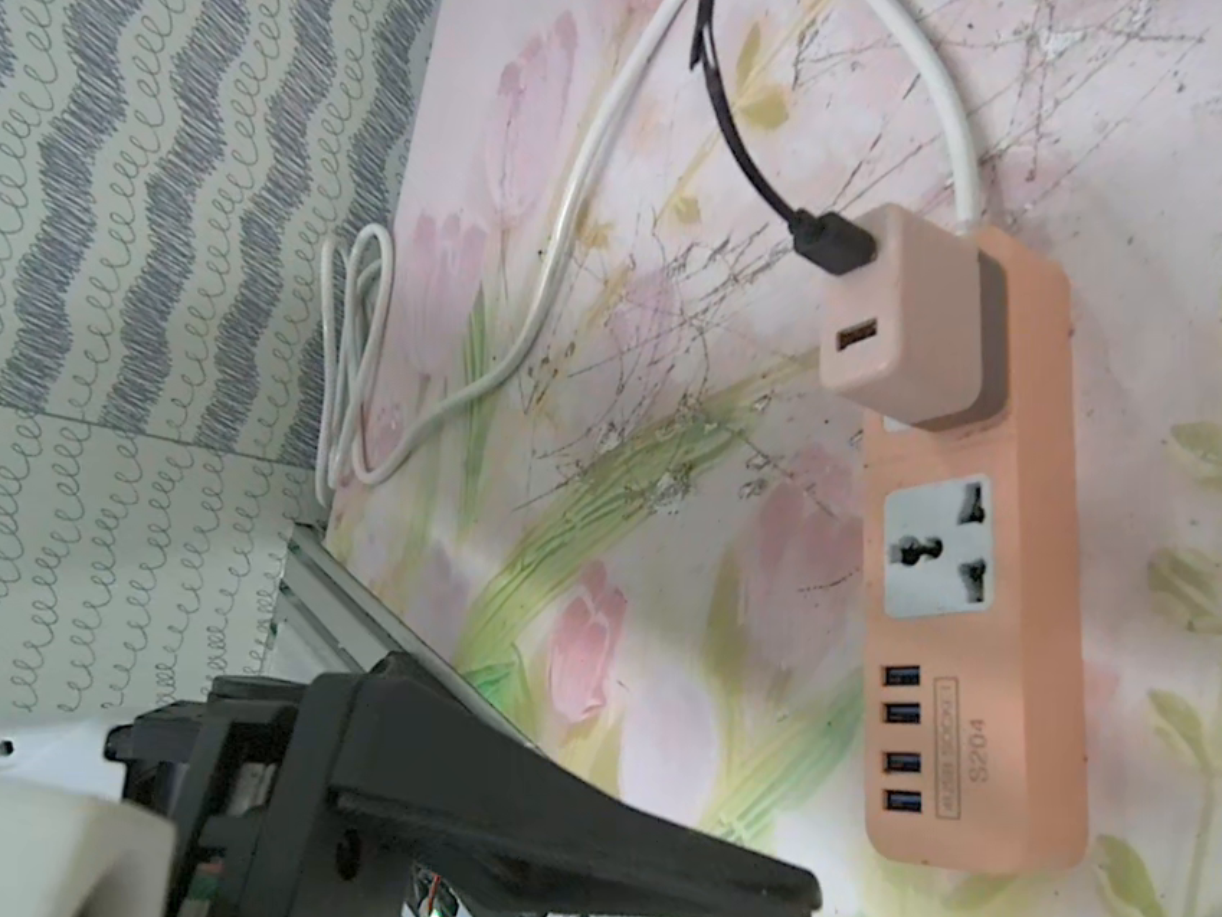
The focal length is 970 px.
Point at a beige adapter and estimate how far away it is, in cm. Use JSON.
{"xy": [953, 320], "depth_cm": 23.8}
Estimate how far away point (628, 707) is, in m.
0.403
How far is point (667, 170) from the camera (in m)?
0.424
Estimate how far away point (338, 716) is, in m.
0.157
